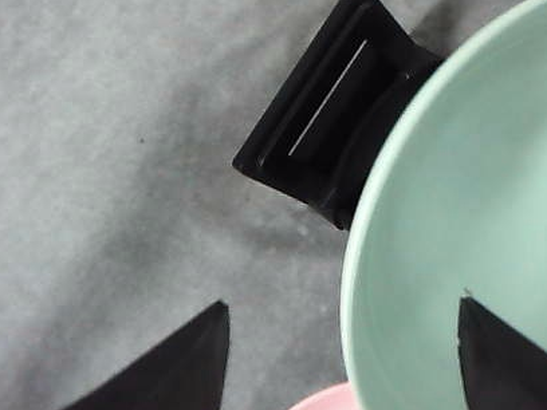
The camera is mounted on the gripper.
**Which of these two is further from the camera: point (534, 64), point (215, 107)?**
Point (215, 107)

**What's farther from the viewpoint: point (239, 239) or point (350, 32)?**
Point (239, 239)

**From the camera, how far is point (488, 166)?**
About 20.7 cm

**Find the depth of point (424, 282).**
About 21.2 cm

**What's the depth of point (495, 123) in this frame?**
About 20.1 cm

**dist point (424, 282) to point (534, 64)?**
About 8.4 cm

